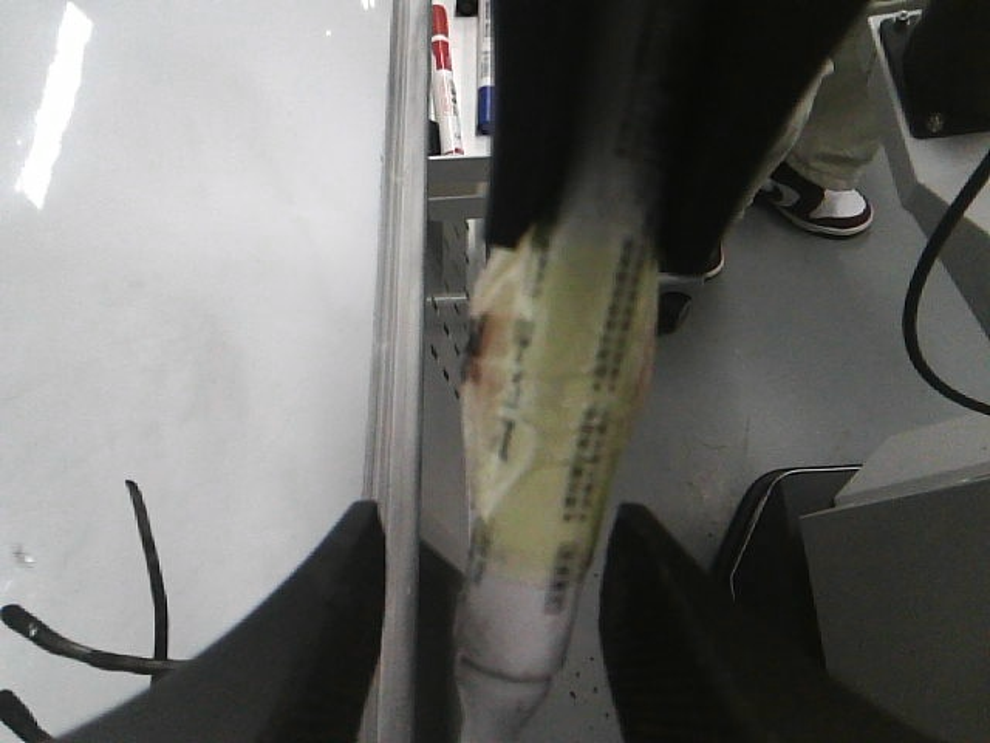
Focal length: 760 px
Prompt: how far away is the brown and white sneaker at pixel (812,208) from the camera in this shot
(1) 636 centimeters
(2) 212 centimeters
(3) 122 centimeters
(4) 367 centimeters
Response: 3

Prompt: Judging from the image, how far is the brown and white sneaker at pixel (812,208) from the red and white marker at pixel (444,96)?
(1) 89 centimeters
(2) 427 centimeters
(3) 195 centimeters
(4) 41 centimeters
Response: 1

